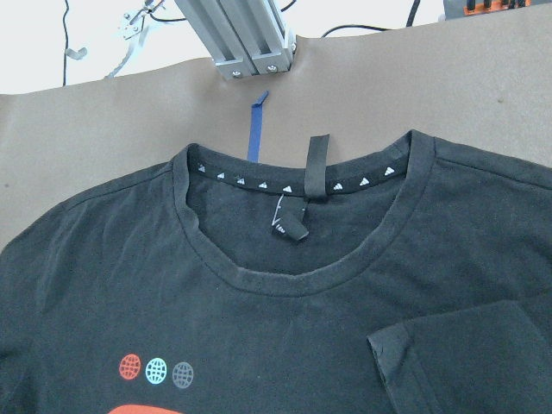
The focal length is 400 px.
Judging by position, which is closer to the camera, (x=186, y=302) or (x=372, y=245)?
(x=372, y=245)

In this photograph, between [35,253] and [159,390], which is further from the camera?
[35,253]

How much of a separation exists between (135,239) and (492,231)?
0.269m

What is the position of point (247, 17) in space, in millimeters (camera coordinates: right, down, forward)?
(-22, -138, 293)

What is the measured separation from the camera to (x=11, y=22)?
71.1cm

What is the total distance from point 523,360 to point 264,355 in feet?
0.508

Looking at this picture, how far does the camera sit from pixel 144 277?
1.053ft

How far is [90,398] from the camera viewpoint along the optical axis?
11.78 inches

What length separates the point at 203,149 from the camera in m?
0.340

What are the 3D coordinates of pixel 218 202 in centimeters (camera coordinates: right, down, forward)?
(-4.7, -0.3, 32.4)

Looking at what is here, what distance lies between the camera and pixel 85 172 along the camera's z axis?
0.386 metres

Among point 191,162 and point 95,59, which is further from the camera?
point 95,59

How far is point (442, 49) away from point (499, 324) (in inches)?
8.15

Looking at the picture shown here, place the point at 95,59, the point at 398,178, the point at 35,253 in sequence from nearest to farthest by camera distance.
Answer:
the point at 398,178, the point at 35,253, the point at 95,59

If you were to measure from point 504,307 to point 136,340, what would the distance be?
0.254 meters

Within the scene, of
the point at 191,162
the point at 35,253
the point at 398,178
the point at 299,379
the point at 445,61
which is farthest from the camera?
the point at 35,253

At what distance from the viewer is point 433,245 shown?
26.2cm

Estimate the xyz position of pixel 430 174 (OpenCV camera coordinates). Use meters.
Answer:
(0.105, -0.021, 0.273)

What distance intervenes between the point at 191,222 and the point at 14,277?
18.8 centimetres

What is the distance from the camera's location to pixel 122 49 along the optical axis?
58.2 centimetres

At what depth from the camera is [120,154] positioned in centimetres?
38.0

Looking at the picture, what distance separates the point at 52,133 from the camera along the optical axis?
42.1 cm

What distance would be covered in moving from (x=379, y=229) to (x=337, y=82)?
0.433 ft
